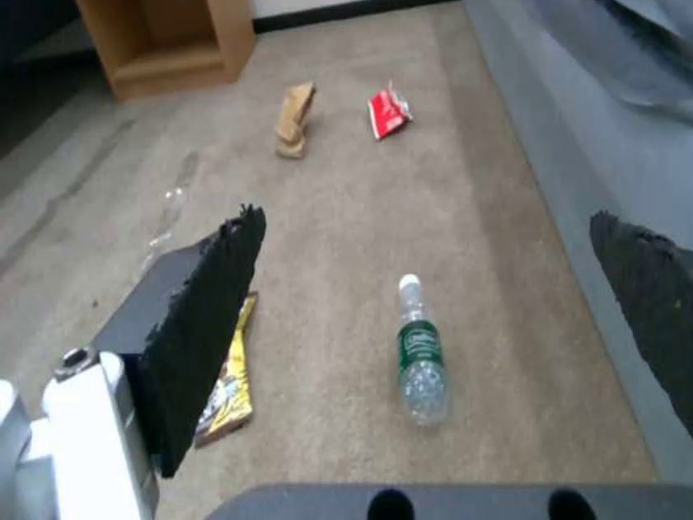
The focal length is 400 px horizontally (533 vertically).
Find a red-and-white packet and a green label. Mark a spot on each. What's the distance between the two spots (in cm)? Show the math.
Red-and-white packet: at (388, 109), depth ≈ 102.9 cm
Green label: at (419, 337), depth ≈ 51.0 cm
Gap in the image plane ≈ 33.6 cm
Depth gap = 102.9 - 51.0 = 51.9 cm
Straight-line distance = √(gap in the image plane² + depth gap²) = √(33.6² + 51.9²) = 61.8 cm
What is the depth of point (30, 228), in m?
0.91
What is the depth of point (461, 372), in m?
0.55
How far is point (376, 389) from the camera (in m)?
0.55
